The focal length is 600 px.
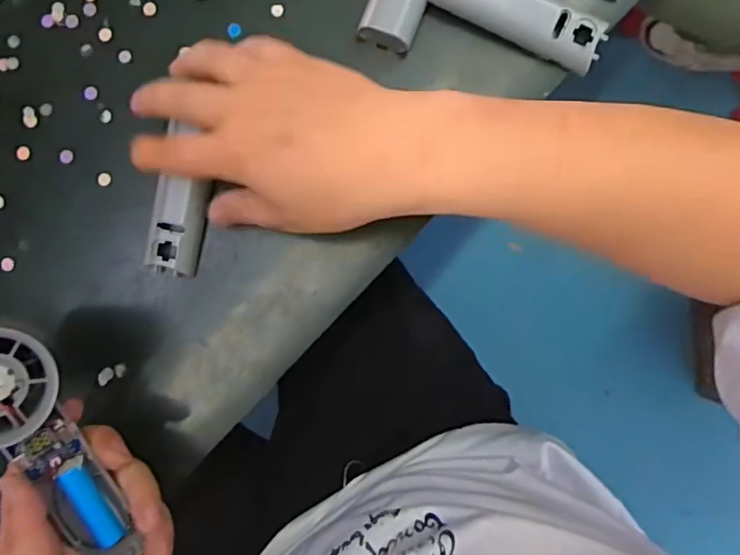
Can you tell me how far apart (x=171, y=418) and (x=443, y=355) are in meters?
0.334

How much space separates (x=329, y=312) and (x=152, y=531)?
0.154m

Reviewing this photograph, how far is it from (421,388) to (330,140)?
1.362ft

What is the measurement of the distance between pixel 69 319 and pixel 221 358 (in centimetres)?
10.4

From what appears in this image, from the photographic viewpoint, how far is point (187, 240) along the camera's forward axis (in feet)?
1.173

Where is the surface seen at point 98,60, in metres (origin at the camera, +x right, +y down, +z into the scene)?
(-0.175, -0.140, 0.364)

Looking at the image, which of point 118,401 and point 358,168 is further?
point 118,401

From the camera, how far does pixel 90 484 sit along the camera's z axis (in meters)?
0.312

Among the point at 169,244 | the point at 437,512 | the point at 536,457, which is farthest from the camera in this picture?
the point at 536,457

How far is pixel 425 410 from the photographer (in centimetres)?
64.3

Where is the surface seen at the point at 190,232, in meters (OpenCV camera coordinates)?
(-0.110, -0.028, 0.357)

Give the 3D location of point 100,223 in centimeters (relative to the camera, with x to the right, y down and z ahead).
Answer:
(-17.3, -3.5, 36.7)

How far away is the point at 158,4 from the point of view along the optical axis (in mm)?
365

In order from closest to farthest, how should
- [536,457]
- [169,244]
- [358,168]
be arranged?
[358,168]
[169,244]
[536,457]

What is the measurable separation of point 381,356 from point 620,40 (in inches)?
29.77

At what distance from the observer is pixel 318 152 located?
10.62 inches

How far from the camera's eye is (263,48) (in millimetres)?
314

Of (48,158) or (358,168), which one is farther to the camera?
(48,158)

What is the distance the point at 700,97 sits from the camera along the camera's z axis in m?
1.074

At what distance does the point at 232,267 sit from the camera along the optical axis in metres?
0.368

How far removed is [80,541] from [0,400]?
0.091 meters

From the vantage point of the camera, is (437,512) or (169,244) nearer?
(169,244)

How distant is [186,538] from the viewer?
0.557 m
